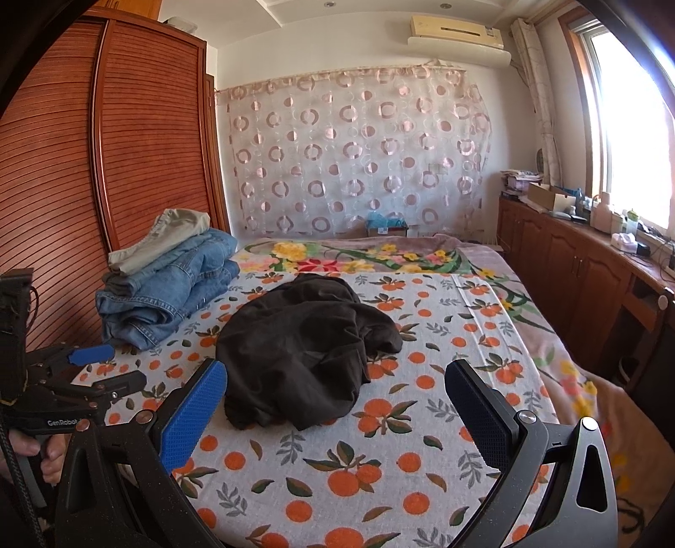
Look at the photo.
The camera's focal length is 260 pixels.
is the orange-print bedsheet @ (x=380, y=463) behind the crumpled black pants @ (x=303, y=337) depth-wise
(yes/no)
No
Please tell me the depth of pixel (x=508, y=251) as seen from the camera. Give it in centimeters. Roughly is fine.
About 170 centimeters.
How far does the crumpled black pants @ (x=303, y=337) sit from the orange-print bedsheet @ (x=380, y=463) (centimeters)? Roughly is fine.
Looks like 17 centimeters.
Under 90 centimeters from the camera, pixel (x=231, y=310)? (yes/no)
Yes
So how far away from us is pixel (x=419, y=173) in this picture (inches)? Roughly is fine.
It's roughly 73 inches from the lens.
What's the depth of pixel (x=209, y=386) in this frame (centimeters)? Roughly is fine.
Approximately 9 centimeters.
